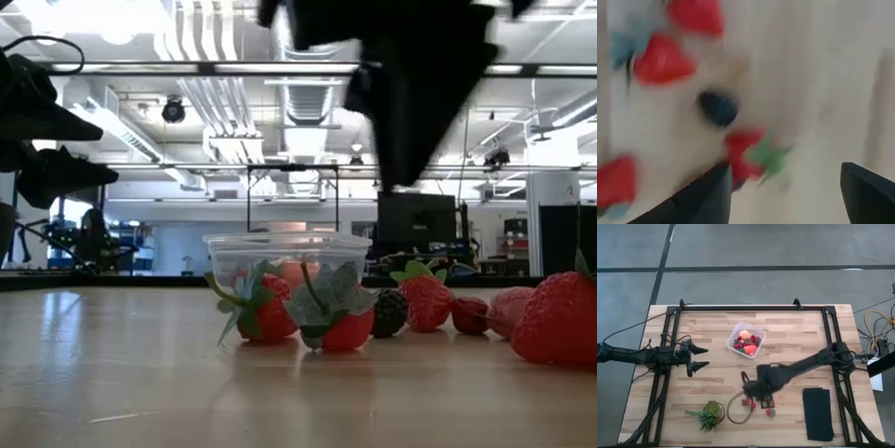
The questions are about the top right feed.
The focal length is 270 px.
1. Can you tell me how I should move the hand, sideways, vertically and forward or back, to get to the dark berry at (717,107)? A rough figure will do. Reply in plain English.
The dark berry at (717,107) is 2 inches to the left, 0 inches up and 3 inches forward.
